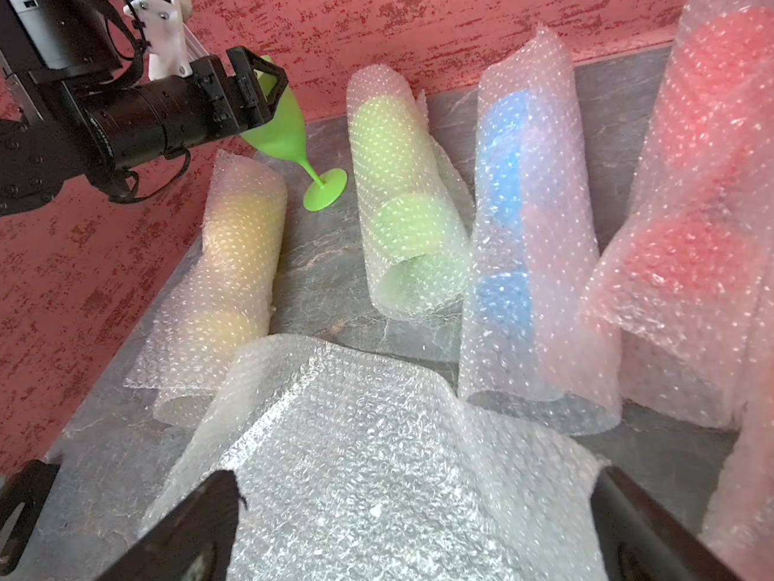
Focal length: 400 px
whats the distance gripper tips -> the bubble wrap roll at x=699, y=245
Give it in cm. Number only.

18.9

